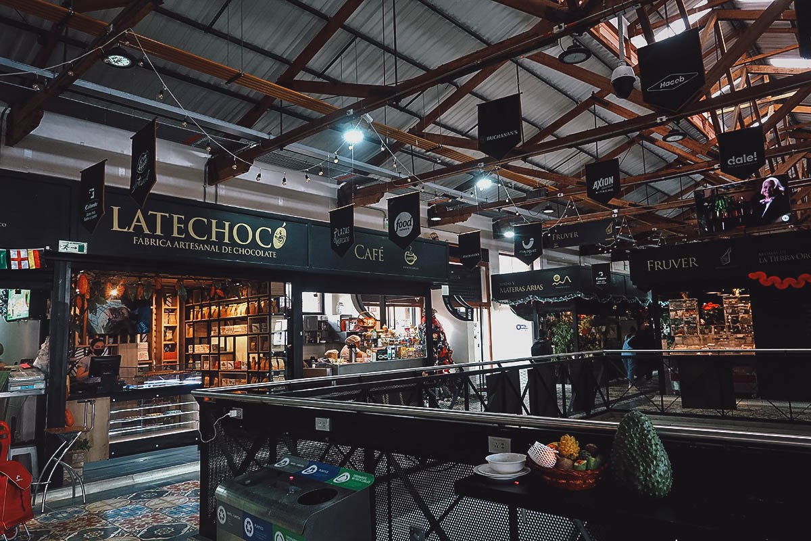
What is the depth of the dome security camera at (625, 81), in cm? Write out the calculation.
Edges: (623, 64), (623, 99)
True span ≈ 36.5 cm
Apparent span = 99 − 64 = 35 px
Focal length ≈ 540 px
Distance from the camera = focal length × true span / apparent span = 540 × 36.5 / 35 = 563.1 cm
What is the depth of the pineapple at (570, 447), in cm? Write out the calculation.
Edges: (568, 434), (568, 458)
True span ≈ 9.5 cm
Apparent span = 458 − 434 = 24 px
Distance from the camera = focal length × true span / apparent span = 540 × 9.5 / 24 = 213.8 cm
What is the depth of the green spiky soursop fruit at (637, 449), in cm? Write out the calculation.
Edges: (624, 414), (664, 497)
True span ≈ 32.3 cm
Apparent span = √((664 − 624)² + (497 − 414)²) = 92 px
Distance from the camera = focal length × true span / apparent span = 540 × 32.3 / 92 = 189.6 cm
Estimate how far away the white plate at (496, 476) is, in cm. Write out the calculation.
Edges: (473, 469), (527, 474)
True span ≈ 22.2 cm
Apparent span = √((527 − 473)² + (474 − 469)²) = 54 px
Distance from the camera = focal length × true span / apparent span = 540 × 22.2 / 54 = 222.0 cm
